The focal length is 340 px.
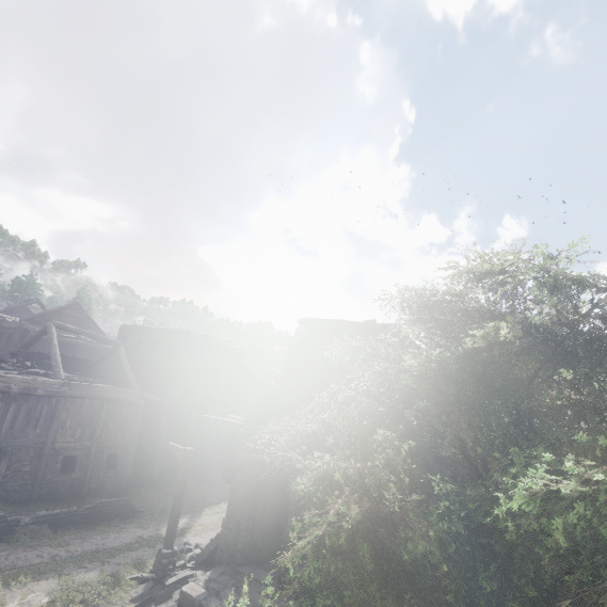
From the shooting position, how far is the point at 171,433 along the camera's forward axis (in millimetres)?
26356

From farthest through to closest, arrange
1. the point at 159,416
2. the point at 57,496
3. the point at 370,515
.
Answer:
the point at 159,416
the point at 57,496
the point at 370,515

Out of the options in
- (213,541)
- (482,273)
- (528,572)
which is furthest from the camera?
(213,541)

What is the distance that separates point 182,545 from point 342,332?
1241 centimetres

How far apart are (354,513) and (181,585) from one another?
12140 millimetres

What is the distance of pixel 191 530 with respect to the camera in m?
17.4

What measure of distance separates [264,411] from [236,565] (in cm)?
562

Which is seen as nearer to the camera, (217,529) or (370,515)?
(370,515)

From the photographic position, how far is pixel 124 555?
45.0 feet

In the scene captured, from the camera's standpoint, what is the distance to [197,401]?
25839mm

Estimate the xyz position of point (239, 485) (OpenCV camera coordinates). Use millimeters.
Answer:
(-2592, 7352, 13677)

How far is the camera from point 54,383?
17.6m

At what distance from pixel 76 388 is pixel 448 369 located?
20.0 m

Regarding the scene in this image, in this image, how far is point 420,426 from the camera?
26.3 ft

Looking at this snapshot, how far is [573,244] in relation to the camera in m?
5.47

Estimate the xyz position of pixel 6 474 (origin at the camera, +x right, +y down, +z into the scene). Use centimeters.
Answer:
(-1419, 820, 1584)

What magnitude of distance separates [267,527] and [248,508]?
1.39 m

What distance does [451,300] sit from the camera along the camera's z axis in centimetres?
650

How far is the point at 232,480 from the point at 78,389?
425 inches

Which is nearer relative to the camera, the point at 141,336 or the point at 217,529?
the point at 217,529

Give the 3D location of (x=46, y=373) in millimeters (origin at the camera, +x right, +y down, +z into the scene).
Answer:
(-15172, 4206, 19553)

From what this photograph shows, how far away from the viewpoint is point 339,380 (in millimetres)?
13069

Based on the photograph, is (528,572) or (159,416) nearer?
(528,572)
